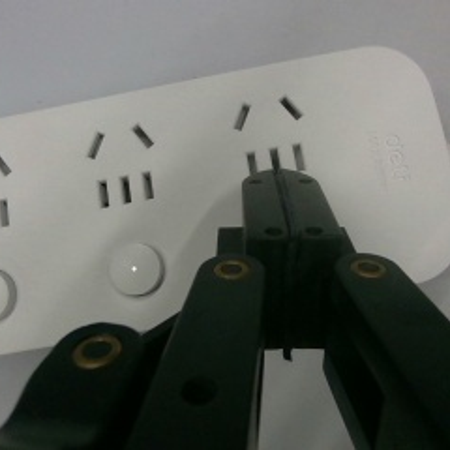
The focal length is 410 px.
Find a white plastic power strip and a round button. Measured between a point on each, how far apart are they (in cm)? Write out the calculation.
White plastic power strip: pixel (38, 218), depth ≈ 11.4 cm
Round button: pixel (137, 265), depth ≈ 10.9 cm
Difference in the image plane ≈ 3.2 cm
Depth difference = 11.4 - 10.9 = 0.5 cm
Total distance = √(difference in the image plane² + depth difference²) = √(3.2² + 0.5²) = 3.2 cm
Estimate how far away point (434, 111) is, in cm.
11.0
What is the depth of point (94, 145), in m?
0.116
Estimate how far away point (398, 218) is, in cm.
10.7
